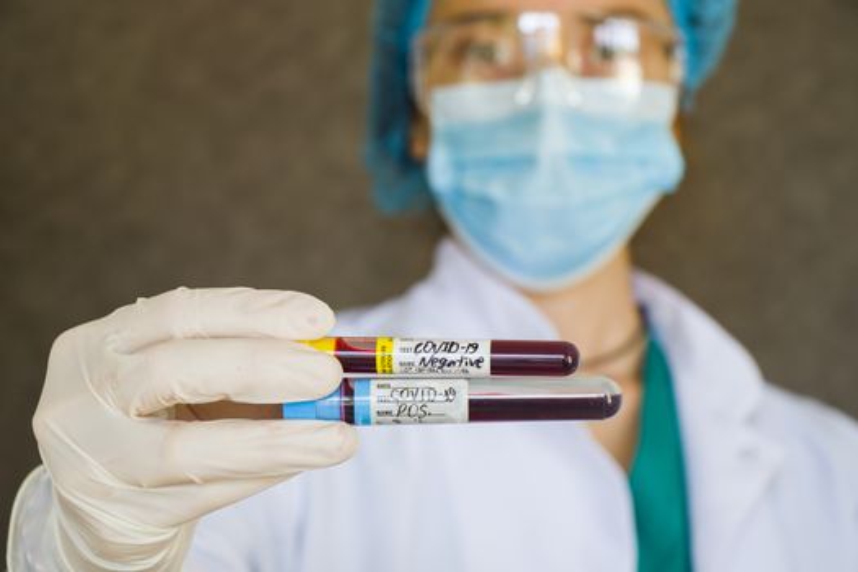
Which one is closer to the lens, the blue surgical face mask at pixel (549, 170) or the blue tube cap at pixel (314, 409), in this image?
the blue tube cap
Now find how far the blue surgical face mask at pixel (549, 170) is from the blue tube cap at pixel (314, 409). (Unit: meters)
0.252 m
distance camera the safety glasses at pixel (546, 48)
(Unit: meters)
0.711 m
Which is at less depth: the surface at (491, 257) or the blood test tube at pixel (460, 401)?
the blood test tube at pixel (460, 401)
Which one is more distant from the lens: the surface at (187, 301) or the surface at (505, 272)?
the surface at (505, 272)
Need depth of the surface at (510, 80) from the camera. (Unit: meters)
0.719 m
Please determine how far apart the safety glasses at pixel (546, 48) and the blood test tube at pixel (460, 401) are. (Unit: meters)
0.293 m
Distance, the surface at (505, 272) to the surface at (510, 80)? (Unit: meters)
0.097 m
